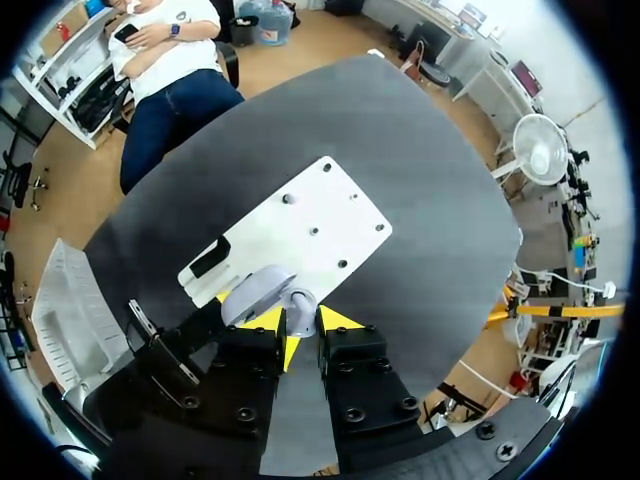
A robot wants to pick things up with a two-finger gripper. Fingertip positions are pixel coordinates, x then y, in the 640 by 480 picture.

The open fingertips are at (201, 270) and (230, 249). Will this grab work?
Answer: No

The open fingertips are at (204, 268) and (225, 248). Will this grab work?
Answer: No

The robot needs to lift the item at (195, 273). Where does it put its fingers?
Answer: [[205, 246], [223, 271]]

